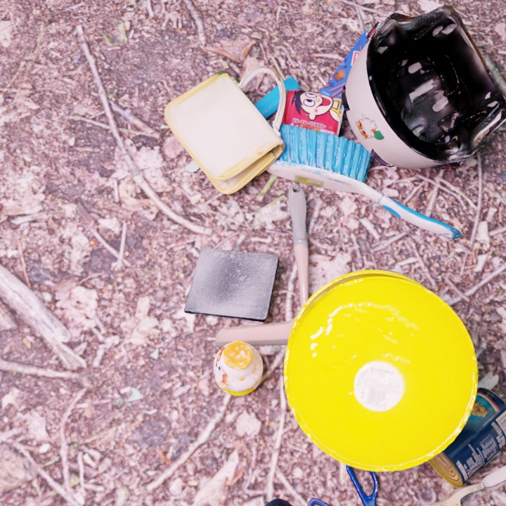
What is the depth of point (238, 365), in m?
0.785
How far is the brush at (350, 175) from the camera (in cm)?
96.6
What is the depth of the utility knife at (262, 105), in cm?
100.2
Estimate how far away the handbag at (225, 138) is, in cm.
95.0
